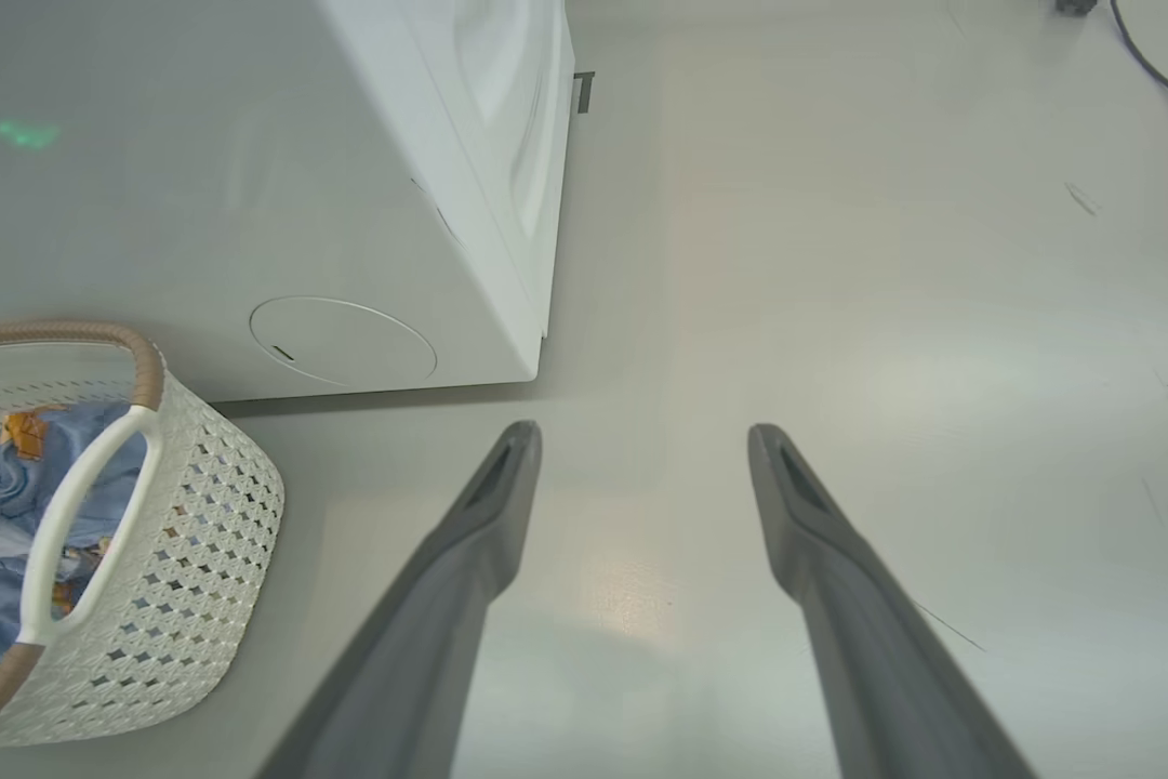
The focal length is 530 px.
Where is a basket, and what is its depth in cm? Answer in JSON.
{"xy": [106, 669], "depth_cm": 25.4}
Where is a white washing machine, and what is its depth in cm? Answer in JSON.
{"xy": [246, 174], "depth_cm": 23.1}
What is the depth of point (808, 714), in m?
0.287
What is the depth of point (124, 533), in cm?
25.5
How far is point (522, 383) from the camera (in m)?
0.428
